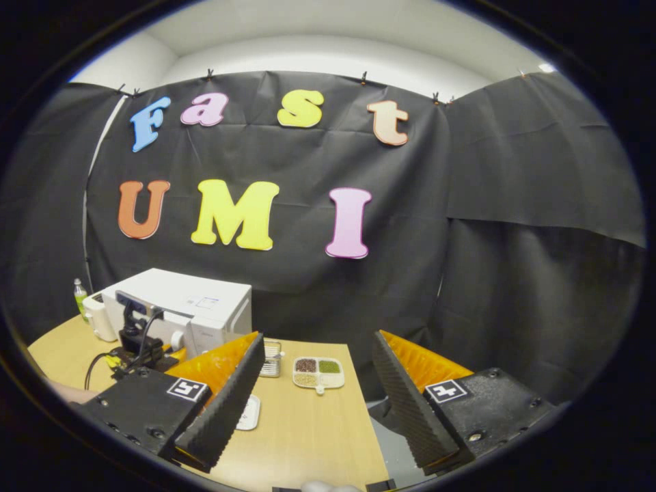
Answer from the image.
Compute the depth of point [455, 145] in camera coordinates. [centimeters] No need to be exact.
Roughly 79 cm from the viewpoint.
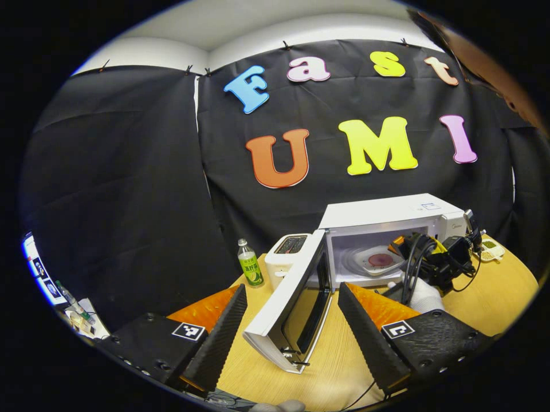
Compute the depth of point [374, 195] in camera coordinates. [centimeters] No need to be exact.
Roughly 73 cm from the viewpoint.
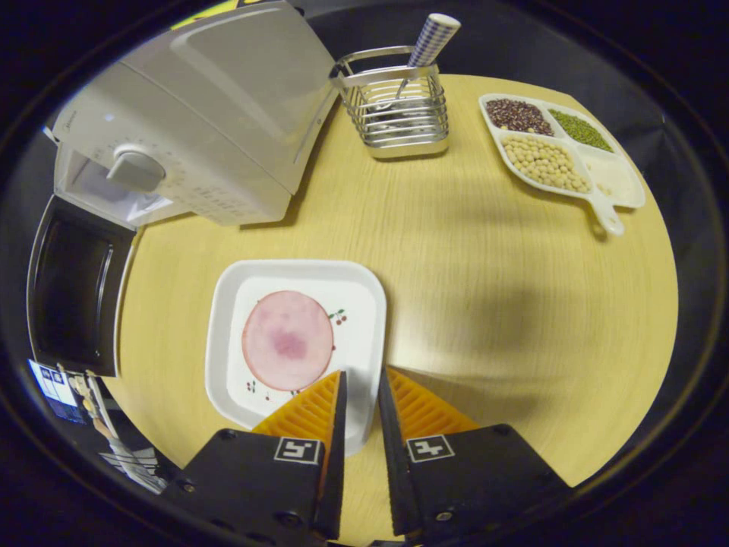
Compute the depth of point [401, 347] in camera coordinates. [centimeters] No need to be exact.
Roughly 14 cm from the viewpoint.
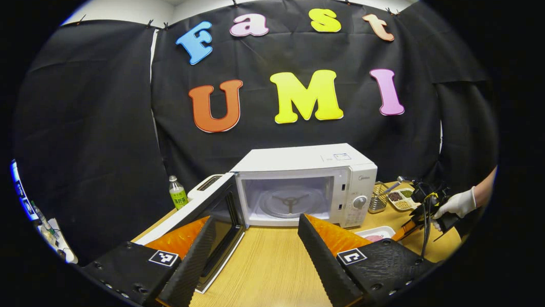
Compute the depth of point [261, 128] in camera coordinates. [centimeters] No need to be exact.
Roughly 79 cm from the viewpoint.
